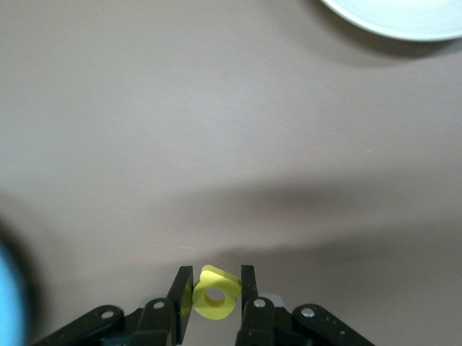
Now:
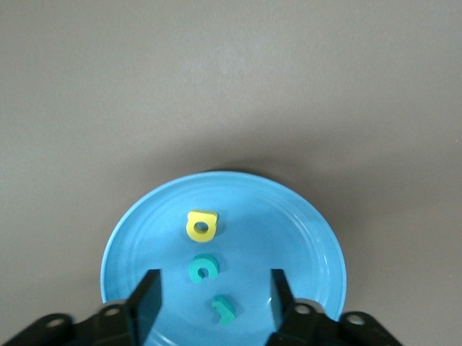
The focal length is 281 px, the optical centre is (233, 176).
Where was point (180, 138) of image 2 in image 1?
out of view
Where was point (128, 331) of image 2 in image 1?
on the gripper
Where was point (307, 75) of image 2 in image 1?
[19, 115]
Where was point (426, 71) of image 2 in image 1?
[130, 127]
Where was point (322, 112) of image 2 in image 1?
[32, 152]
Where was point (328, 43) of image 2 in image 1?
[40, 88]
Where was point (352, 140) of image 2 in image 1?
[60, 183]
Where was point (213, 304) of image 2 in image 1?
out of view
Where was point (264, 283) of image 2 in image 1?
out of view
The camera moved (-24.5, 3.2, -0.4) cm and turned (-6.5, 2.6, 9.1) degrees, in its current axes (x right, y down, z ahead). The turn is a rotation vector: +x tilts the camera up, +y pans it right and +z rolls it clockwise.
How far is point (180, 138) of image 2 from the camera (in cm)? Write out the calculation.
Same point in image 1: out of view, so can't triangulate
Estimated depth ~ 22.2 cm
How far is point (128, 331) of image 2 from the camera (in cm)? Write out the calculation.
Same point in image 1: it moves with the camera, so can't triangulate
Estimated depth ~ 9.4 cm
